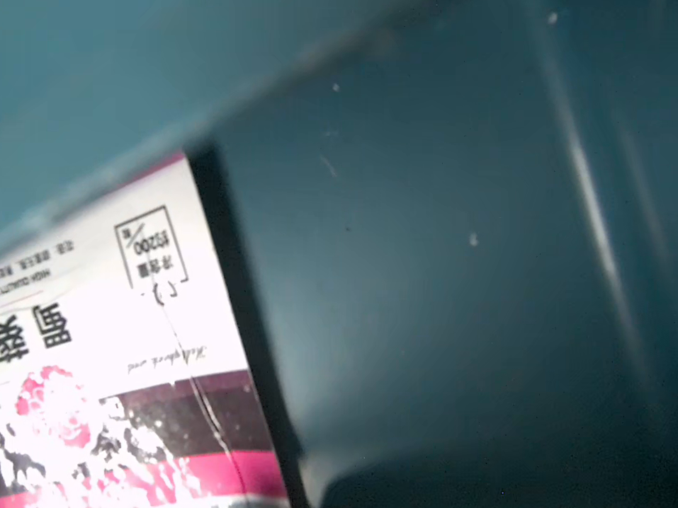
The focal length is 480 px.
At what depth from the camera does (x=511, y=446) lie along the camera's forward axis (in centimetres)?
8.5

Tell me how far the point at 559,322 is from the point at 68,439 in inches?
4.04

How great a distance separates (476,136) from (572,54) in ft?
0.051

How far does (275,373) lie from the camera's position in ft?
0.302

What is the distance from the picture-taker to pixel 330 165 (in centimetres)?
8.6

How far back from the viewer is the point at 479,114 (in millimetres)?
79

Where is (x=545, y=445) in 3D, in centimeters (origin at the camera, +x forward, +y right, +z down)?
(8.4, 3.3, 2.9)

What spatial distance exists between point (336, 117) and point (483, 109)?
0.023 meters

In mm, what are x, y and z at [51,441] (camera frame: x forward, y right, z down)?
(102, -67, 41)

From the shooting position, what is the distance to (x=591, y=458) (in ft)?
0.274

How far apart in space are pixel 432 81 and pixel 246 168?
3.5 cm

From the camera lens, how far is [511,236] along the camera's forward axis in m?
0.081

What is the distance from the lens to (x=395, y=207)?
0.085 m

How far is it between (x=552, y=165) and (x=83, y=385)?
0.328 feet

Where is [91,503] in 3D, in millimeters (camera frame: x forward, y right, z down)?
(100, -57, 53)

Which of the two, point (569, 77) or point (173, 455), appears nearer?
point (569, 77)

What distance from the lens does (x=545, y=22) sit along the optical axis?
0.075 metres

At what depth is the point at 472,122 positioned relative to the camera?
79 mm

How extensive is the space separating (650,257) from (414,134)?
1.48 inches

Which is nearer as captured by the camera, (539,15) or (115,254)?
(539,15)

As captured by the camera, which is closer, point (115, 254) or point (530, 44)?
point (530, 44)
